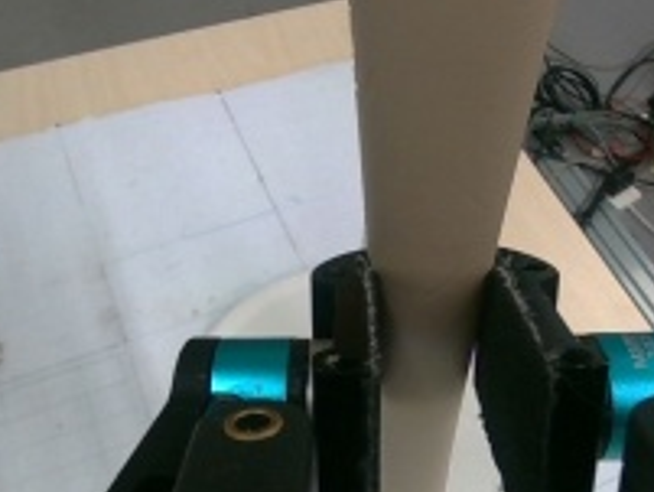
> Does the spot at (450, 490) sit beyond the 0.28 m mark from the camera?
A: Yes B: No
A
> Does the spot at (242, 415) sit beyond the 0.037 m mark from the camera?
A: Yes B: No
A
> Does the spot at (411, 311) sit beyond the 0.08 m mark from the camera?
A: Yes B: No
A
